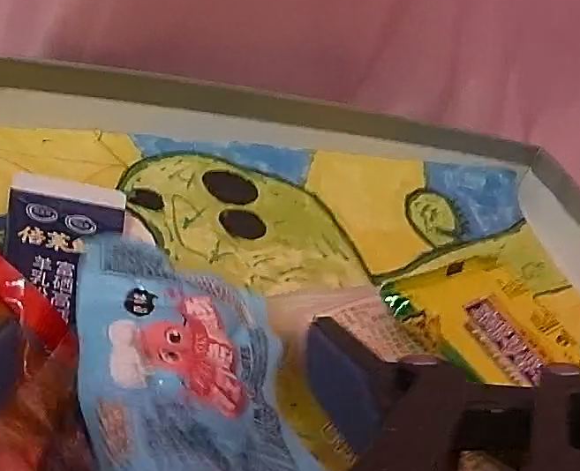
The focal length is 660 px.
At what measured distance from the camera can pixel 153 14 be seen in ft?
0.879

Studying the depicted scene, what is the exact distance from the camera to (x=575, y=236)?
1.085 feet

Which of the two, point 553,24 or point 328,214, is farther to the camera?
point 553,24

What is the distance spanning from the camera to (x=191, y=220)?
0.261 meters

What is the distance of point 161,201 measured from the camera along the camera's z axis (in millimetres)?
263

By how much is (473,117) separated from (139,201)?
0.216m

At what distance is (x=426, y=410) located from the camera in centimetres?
9.1

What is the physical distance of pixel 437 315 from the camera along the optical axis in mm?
206

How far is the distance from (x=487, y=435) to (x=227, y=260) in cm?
16.6

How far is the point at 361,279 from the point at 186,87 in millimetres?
112

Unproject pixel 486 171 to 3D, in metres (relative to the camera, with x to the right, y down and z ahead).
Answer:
(0.111, -0.033, 0.357)

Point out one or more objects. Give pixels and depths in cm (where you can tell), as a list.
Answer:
- light-blue snack packet [199,384]
- dark-blue packet [57,242]: 21.5 cm

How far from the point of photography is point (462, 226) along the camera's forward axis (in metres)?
0.326

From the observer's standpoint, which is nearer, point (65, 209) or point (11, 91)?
point (65, 209)

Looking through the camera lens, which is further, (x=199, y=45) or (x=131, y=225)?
(x=199, y=45)

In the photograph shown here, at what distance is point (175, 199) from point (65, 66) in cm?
7.3

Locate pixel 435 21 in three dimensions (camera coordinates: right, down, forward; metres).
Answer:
(0.084, -0.115, 0.346)

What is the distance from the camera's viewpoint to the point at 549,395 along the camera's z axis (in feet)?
0.313
